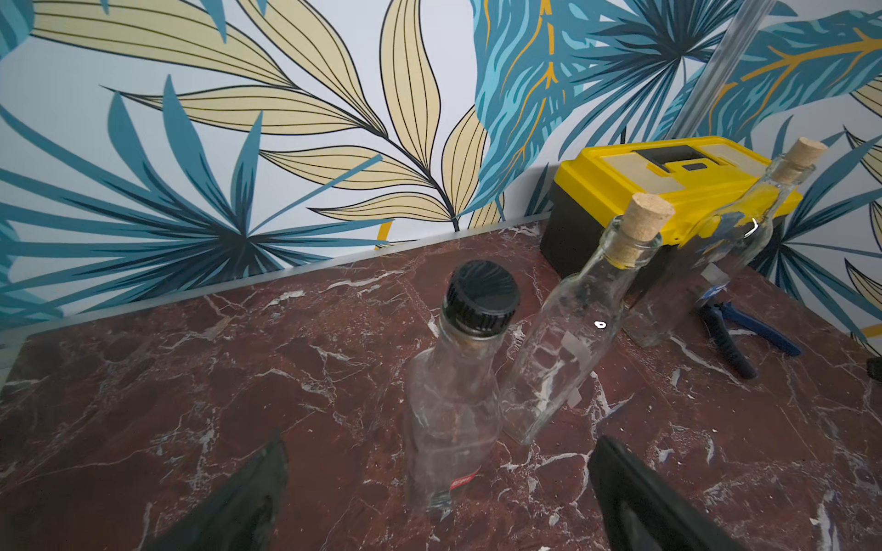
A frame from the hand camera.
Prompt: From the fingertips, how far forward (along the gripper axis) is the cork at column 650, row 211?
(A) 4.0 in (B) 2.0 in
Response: A

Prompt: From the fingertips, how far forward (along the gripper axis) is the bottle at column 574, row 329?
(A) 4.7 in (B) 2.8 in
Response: A

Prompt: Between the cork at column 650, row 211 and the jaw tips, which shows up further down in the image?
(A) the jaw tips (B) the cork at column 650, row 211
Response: A

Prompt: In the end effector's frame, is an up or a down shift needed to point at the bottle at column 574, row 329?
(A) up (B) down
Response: B

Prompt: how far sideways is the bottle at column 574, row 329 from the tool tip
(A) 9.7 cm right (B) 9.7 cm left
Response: A

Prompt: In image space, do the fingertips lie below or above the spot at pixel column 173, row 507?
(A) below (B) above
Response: B

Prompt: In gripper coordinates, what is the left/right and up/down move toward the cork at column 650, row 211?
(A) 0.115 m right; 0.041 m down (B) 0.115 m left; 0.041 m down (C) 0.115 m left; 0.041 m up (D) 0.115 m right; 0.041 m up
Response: D

